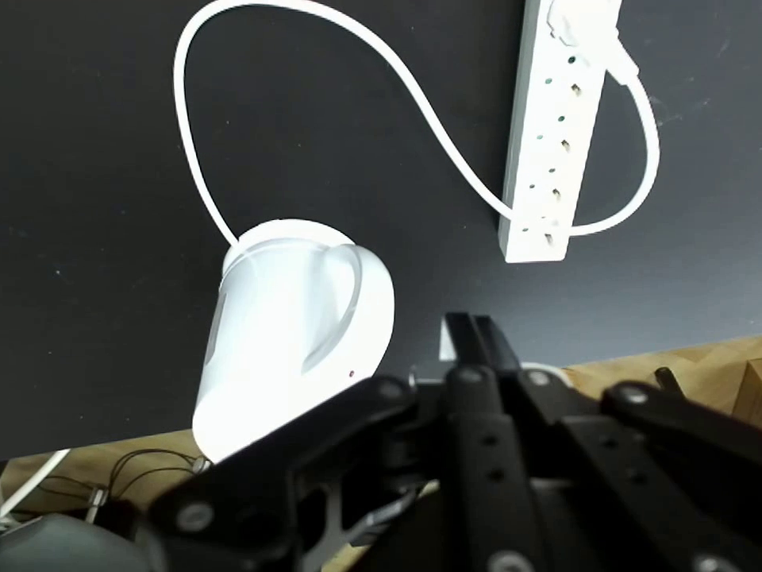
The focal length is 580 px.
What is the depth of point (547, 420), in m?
0.11
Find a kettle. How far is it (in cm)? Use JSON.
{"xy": [302, 318], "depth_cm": 41.1}
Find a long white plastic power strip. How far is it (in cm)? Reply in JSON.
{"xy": [559, 82], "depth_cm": 39.4}
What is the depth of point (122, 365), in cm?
62.4
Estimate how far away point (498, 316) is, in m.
0.58
